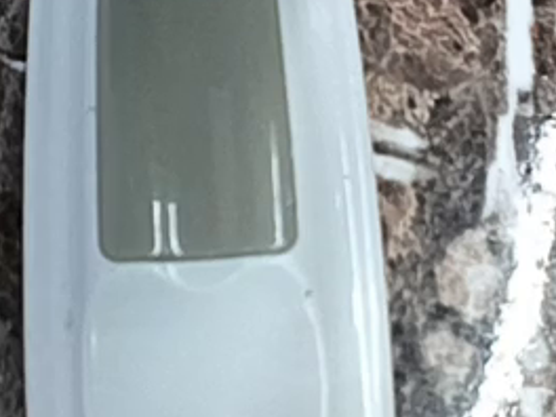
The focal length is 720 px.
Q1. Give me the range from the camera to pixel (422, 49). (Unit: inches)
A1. Pixel (422, 49) appears at a camera distance of 4.7 in.

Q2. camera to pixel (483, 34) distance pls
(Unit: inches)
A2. Pixel (483, 34) is at a depth of 4.7 in.

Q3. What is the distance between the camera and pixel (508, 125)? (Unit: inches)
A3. Along the camera's viewing axis, pixel (508, 125) is 4.6 in out.

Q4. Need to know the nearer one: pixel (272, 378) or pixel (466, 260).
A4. Looking at pixel (272, 378) and pixel (466, 260), what sits nearer the lens is pixel (272, 378).

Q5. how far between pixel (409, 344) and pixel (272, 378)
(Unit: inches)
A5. In the real scene, pixel (409, 344) and pixel (272, 378) are separated by 1.2 in, point to point.

